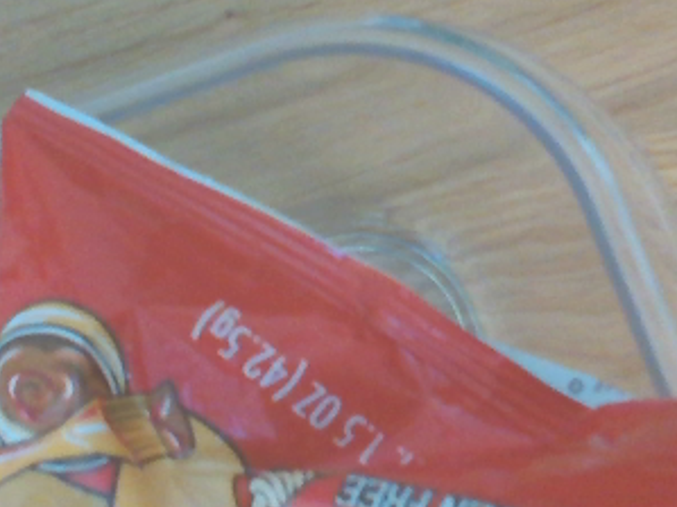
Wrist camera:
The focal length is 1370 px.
Prompt: Estimate how far the spot at pixel (x=673, y=372) lies from the container at (x=569, y=145) in the physical scene. No need to be exact.
Response: 45 millimetres

Prompt: What's the 3D distance the spot at pixel (x=290, y=155) to the spot at pixel (x=399, y=57)? No need to be exact.
Response: 28 millimetres

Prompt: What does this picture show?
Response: It shows a red snack packet with upside-down printing lying in front of a clear, rounded container on a wood-grain surface.

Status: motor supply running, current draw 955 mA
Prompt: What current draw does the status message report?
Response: The reported current draw is 955 mA.

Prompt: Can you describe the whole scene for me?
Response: A shiny red packet with a cartoon-style illustration and white lettering fills the lower part of the view, with its text upside down. Behind it is a transparent container with a thick curved rim. Underneath is a light brown surface with a wood grain, and the image is a little blurry.

